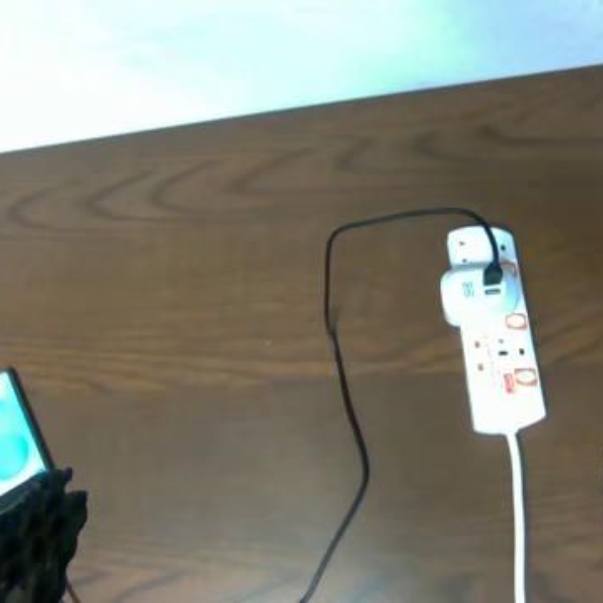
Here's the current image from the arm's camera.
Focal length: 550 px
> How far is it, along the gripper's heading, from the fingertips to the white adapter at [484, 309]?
0.381m from the fingertips.
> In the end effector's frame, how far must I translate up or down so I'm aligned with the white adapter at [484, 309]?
Shift 0.146m down.
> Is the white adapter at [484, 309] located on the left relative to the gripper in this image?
no
